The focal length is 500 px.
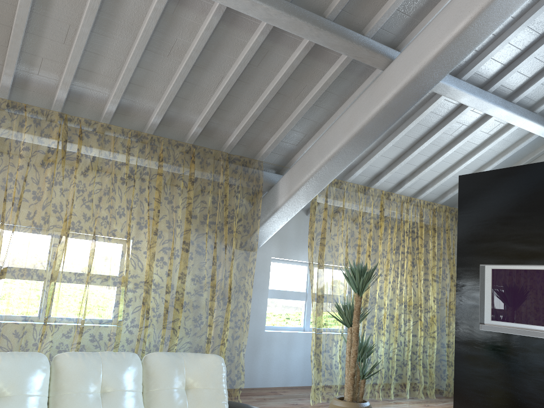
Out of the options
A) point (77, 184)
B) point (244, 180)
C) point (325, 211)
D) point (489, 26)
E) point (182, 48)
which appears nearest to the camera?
point (489, 26)

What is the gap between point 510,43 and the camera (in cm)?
475

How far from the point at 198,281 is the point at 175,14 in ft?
23.8

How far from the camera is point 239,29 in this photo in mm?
4113

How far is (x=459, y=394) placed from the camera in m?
5.05

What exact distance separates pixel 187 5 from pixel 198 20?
160mm

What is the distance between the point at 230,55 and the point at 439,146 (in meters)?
2.98

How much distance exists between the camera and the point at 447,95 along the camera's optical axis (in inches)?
190

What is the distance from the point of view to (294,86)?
477 centimetres

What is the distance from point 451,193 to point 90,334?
6849mm

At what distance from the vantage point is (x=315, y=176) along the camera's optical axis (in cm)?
509

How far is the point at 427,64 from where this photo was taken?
4.00 m

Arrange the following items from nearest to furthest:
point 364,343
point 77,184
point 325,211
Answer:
1. point 364,343
2. point 77,184
3. point 325,211

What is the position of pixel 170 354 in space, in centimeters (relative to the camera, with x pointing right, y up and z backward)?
(-59, -87, -291)

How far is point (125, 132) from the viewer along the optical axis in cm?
1032

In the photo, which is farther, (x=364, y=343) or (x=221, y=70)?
(x=364, y=343)

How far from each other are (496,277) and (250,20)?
10.9ft

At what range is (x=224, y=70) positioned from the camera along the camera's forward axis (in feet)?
14.7

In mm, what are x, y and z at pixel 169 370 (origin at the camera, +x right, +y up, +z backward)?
(-575, -935, -2823)

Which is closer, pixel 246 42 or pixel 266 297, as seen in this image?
pixel 246 42

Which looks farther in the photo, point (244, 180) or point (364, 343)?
point (244, 180)

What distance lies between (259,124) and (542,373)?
3483 millimetres

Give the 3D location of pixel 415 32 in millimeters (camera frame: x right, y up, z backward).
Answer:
(1261, 1512, -4391)
